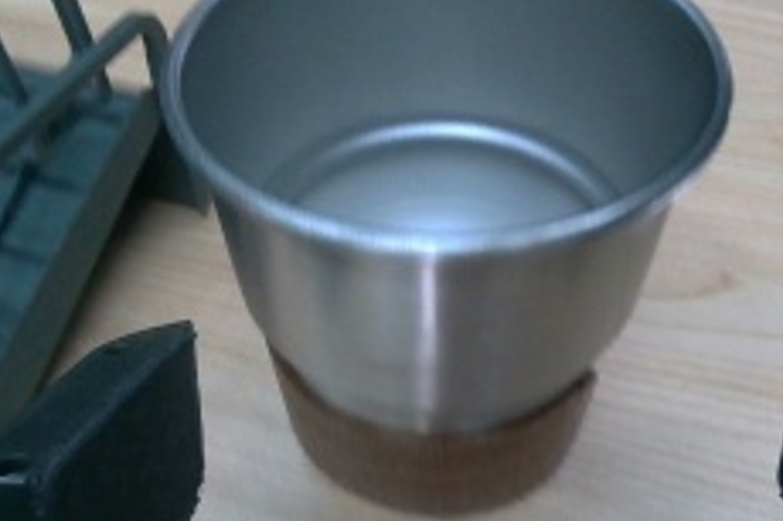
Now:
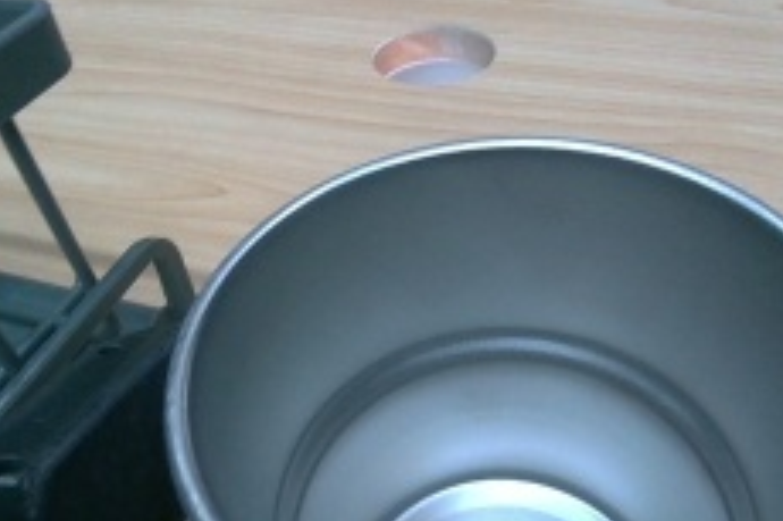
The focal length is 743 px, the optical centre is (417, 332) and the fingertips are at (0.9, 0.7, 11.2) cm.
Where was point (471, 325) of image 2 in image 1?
[419, 109]
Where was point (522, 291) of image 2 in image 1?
[462, 65]
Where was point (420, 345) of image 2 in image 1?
[376, 123]
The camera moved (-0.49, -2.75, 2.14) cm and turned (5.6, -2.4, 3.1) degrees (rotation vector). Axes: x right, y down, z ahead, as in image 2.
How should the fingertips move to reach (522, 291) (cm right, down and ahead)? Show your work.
In image 1: (462, 65)
Lens distortion: small
Corrected for the turn = (462, 65) rotated by (-5.6, 2.4, -3.1) degrees = (479, 141)
Parallax in y = 141 - 291 = -150 px
Pixels from centre = 141 - 332 = -191 px
Depth = (focal length × move down - pixels from centre × move ahead) / parallax = (743 × (-2.75) - (-191) × 2.14) / (-150) = (-2043.25 - (-408.74)) / (-150) = -1634.51 / (-150) = 10.9 cm
Right of the camera = (x - centre x) × depth / focal length = (522 - 417) × 10.9 / 743 = 1.5 cm
Down from the camera = (y - centre y) × depth / focal length = (291 - 332) × 10.9 / 743 = -0.6 cm
From the fingertips = (right, down, depth) - fingertips = (1.5, -0.6, 10.9) - (0.9, 0.7, 11.2) = (0.6, -1.3, -0.3) cm
Between the fingers? maybe
